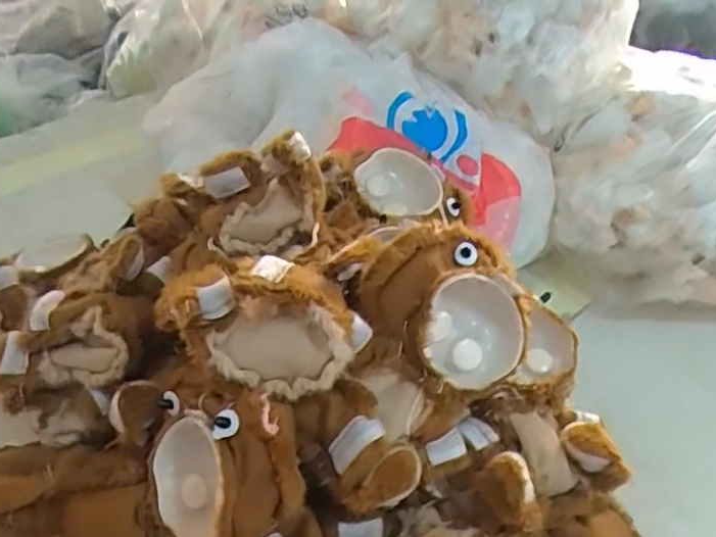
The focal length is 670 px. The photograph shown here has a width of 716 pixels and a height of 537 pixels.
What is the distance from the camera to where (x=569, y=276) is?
2.008 ft

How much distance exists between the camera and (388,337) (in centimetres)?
32.1

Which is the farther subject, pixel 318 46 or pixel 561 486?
pixel 318 46

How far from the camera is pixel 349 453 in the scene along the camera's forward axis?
30.6 centimetres

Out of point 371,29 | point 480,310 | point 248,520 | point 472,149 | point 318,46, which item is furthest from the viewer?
point 371,29

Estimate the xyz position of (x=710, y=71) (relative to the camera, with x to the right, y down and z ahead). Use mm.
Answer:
(308, -173, 612)

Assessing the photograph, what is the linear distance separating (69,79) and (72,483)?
0.78m

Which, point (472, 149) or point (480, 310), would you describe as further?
point (472, 149)

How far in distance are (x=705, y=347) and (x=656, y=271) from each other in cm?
7.0

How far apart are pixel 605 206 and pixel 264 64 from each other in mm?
301

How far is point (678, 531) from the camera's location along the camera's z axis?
0.43 m

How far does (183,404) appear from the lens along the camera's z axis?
31.6 cm

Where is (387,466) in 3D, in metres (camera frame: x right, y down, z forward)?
(0.013, 0.088, 0.301)

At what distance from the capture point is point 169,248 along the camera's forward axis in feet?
1.30

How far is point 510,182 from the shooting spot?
20.94 inches

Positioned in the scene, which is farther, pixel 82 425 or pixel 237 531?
pixel 82 425

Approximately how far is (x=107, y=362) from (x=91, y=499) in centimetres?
6.9

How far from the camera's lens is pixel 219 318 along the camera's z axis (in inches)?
11.72

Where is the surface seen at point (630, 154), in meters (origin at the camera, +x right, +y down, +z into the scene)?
(0.225, -0.094, 0.571)

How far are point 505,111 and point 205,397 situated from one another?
1.346 feet

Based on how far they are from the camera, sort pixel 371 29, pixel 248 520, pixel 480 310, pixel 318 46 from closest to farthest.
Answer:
pixel 248 520 → pixel 480 310 → pixel 318 46 → pixel 371 29

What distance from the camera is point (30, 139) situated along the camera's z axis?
0.69 m

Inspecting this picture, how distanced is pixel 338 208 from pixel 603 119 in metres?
0.31
